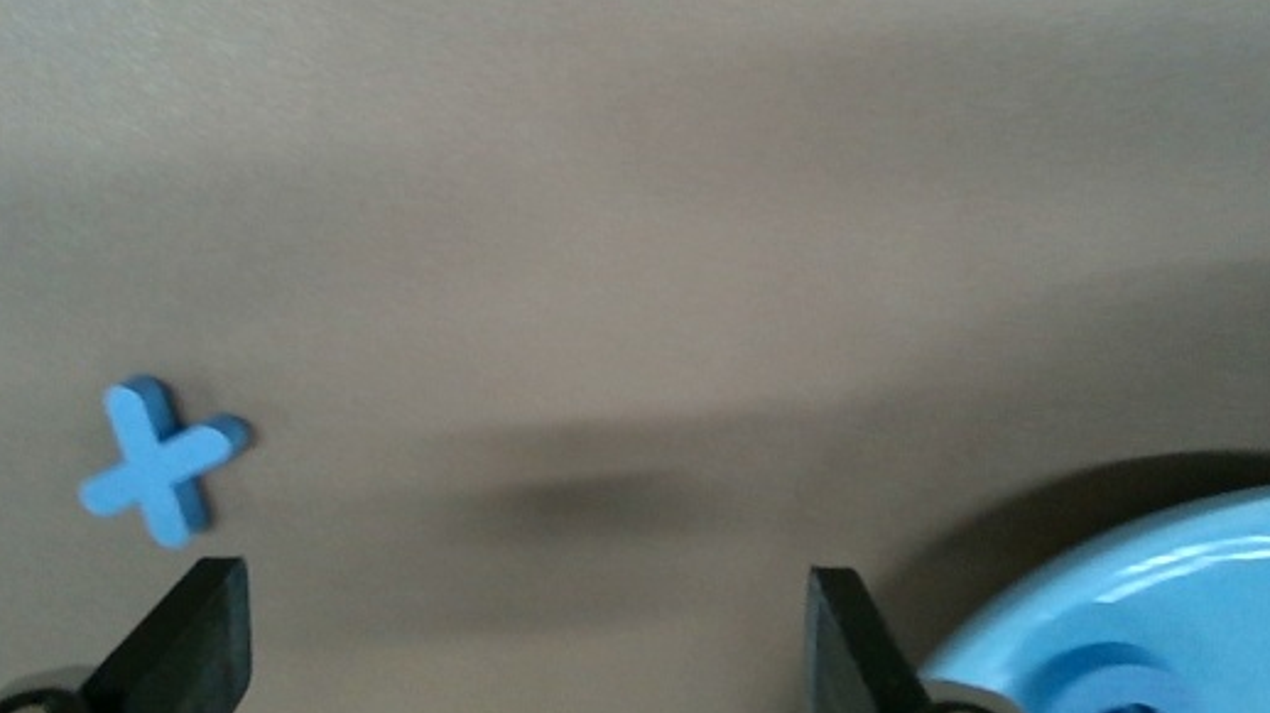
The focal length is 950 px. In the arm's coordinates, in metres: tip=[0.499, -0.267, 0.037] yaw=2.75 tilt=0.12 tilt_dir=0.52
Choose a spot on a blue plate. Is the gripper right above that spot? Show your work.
Blue plate: pixel (1244, 577)
Where the gripper would land: (556, 499)
Error right in the image ≈ 0.143 m
Error up in the image ≈ -0.013 m
Image right, in the arm's axes = (cos(yaw), sin(yaw)) = (cos(2.75), sin(2.75)) = (-0.924, 0.382)
Image up, in the arm's axes = (-sin(yaw), cos(yaw)) = (-0.382, -0.924)
Move = error right · image right + error up · image up = 0.143 · (-0.924, 0.382) + (-0.013) · (-0.382, -0.924) = (-0.127, 0.067) m
Goal = tip + move = (0.499, -0.267) + (-0.127, 0.067) = (0.372, -0.200) m
Distance to move = √((-0.127)² + 0.067²) = 0.144 m
Lined up (within 0.02 m)? 0.144 ≥ 0.02, so no
